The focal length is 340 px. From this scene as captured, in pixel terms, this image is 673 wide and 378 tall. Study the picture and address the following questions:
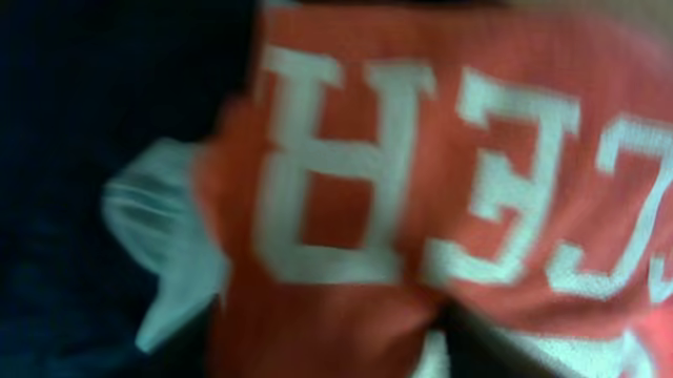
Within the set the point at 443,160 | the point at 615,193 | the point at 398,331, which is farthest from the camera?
the point at 615,193

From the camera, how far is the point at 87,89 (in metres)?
0.138

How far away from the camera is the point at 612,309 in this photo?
126 millimetres

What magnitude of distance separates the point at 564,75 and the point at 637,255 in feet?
0.246

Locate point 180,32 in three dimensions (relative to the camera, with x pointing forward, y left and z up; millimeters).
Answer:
(140, 65, 65)

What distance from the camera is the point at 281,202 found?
91 mm

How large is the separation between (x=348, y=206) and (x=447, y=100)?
0.046 metres

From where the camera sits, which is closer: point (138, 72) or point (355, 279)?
point (355, 279)

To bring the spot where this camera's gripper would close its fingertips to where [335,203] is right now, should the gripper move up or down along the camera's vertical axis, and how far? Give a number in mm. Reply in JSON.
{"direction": "up", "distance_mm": 30}

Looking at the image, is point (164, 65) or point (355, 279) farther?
point (164, 65)

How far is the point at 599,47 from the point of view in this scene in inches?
4.88

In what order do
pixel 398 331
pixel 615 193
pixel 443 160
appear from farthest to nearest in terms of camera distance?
pixel 615 193 > pixel 443 160 > pixel 398 331

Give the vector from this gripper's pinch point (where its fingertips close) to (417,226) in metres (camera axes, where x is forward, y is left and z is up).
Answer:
(0.001, -0.024, 0.023)

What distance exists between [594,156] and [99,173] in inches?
7.19

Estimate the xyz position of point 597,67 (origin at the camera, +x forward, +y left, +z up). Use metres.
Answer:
(0.122, -0.094, 0.044)

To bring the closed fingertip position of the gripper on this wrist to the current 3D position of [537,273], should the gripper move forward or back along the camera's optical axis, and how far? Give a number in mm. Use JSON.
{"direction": "forward", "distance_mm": 19}

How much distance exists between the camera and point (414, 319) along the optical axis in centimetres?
8.3

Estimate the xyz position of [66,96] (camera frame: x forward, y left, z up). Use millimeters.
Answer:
(138, 111, 38)

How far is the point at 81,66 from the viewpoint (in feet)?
0.456

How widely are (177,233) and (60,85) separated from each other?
0.083 metres

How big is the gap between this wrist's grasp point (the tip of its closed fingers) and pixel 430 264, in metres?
0.030

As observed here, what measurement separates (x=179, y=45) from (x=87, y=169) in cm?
6.1

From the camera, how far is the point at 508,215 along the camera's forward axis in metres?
0.107

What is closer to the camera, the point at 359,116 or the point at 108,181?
the point at 359,116

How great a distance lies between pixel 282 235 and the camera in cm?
8.9

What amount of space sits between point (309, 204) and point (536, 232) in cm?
7.6

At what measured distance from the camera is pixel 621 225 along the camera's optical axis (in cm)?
12.5
